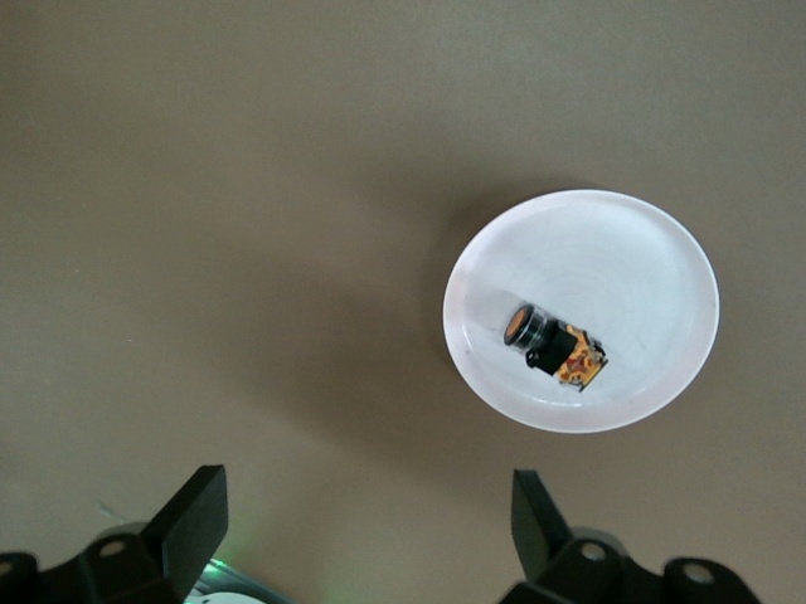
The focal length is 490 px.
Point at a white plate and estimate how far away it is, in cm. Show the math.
Location: (602, 258)
Endpoints: (443, 311), (718, 311)
Span in pixels = 718 - 443 = 275 px
True span ≈ 18.5 cm
Distance from the camera = focal length · true span / span in pixels = 490 · 18.5 / 275 = 33.0 cm
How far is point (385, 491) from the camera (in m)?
0.459
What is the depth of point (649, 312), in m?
0.343
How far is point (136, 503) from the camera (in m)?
0.543
